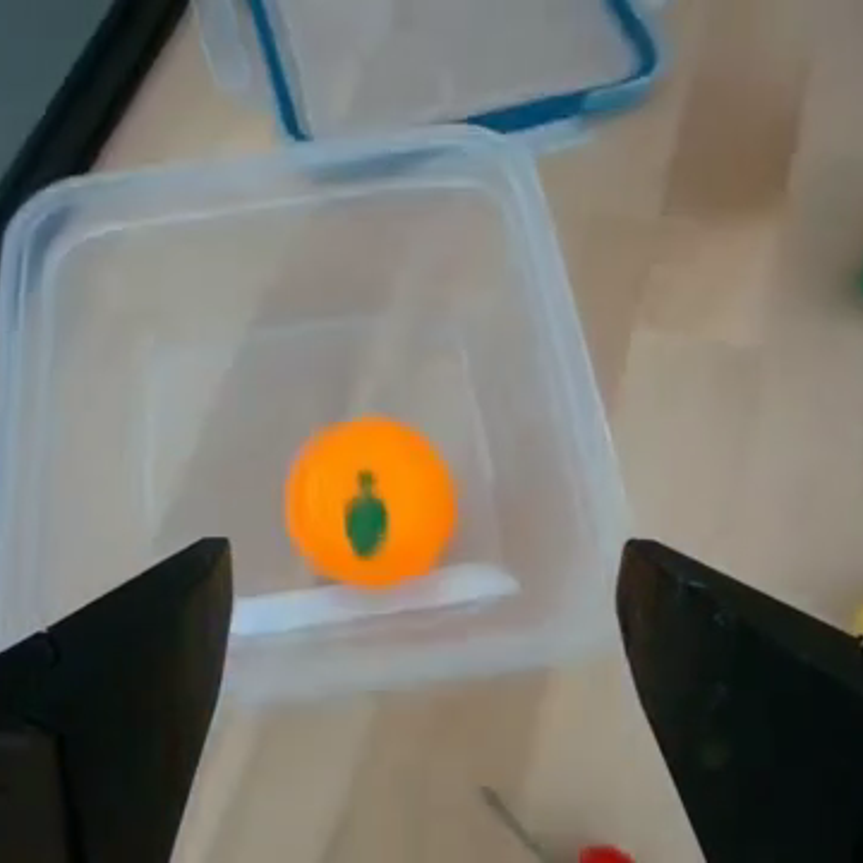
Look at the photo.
[INFO] the small orange toy fruit at (370, 502) lateral offset (cm): 0.8 left
[INFO] the small orange toy fruit at (370, 502) range from camera (cm): 21.9
